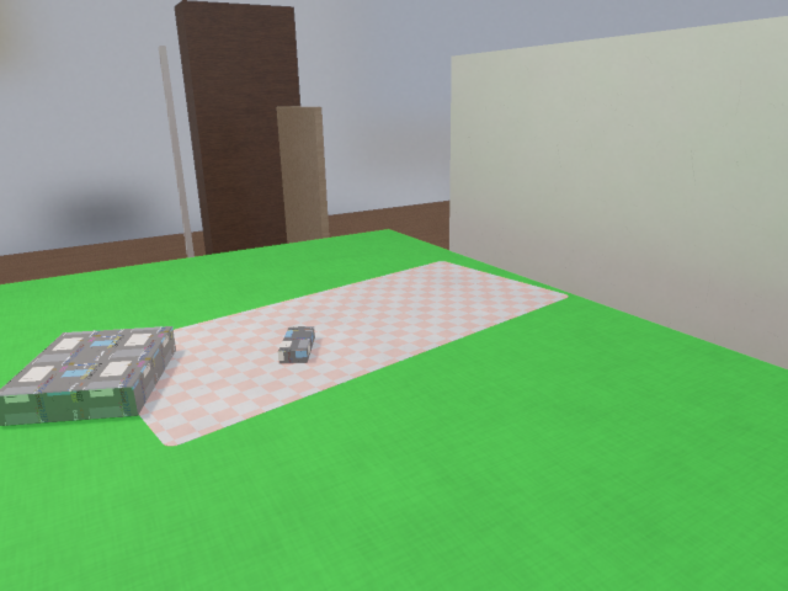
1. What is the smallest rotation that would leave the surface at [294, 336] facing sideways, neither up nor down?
Approximately 90°
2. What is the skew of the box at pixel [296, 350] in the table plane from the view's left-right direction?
Approximately 89°
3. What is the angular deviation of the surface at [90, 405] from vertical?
Approximately 0°
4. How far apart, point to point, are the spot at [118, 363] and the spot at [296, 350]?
Approximately 0.152 meters
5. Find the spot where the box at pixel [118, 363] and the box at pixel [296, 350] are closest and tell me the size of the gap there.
Approximately 0.106 meters
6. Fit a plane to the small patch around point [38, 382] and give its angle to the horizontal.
Approximately 0°
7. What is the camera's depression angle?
Approximately 19°
